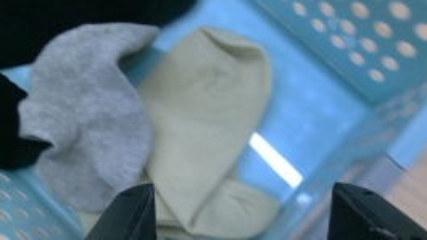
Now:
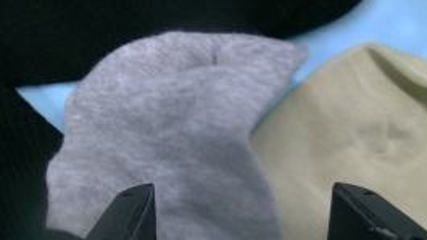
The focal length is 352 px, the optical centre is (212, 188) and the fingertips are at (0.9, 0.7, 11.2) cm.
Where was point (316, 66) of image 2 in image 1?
[175, 42]
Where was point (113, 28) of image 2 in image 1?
[51, 26]
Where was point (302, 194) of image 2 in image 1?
[171, 112]
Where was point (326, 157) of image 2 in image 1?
[183, 91]
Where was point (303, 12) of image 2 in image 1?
[162, 11]
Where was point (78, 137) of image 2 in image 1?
[37, 90]
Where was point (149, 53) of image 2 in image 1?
[72, 36]
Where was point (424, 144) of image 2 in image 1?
[235, 76]
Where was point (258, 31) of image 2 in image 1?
[131, 21]
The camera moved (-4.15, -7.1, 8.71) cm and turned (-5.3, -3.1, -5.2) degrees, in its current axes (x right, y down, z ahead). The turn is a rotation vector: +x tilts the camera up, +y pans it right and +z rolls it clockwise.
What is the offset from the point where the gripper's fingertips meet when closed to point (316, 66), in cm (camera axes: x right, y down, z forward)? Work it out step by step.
In image 1: (175, 42)
Lens distortion: small
With the camera's turn undone = (175, 42) rotated by (5.3, 3.1, 5.2) degrees = (208, 1)
Shift in x = 208 − 316 = -108 px
Pixels from centre = 208 − 212 = -4 px
Depth = (focal length × move right − pixels from centre × move ahead) / shift = (352 × (-4.15) − (-4) × 8.71) / (-108) = (-1460.8 − (-34.84)) / (-108) = -1425.96 / (-108) = 13.2 cm
Right of the camera = (x − centre x) × depth / focal length = (316 − 212) × 13.2 / 352 = 3.9 cm
Down from the camera = (y − centre y) × depth / focal length = (66 − 188) × 13.2 / 352 = -4.6 cm
From the fingertips = (right, down, depth) − fingertips = (3.9, -4.6, 13.2) − (0.9, 0.7, 11.2) = (3.0, -5.3, 2.0) cm
Is that point where the fingertips would close? no
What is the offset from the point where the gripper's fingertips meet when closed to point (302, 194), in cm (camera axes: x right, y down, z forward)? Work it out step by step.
In image 1: (171, 112)
Lens distortion: small
With the camera's turn undone = (171, 112) rotated by (5.3, 3.1, 5.2) degrees = (198, 75)
Shift in y = 75 − 194 = -119 px
Pixels from centre = 75 − 188 = -113 px
Depth = (focal length × move down − pixels from centre × move ahead) / shift = (352 × (-7.1) − (-113) × 8.71) / (-119) = (-2499.2 − (-984.23)) / (-119) = -1514.97 / (-119) = 12.7 cm
Right of the camera = (x − centre x) × depth / focal length = (302 − 212) × 12.7 / 352 = 3.2 cm
Down from the camera = (y − centre y) × depth / focal length = (194 − 188) × 12.7 / 352 = 0.2 cm
From the fingertips = (right, down, depth) − fingertips = (3.2, 0.2, 12.7) − (0.9, 0.7, 11.2) = (2.3, -0.5, 1.5) cm
Is that point where the fingertips would close? no
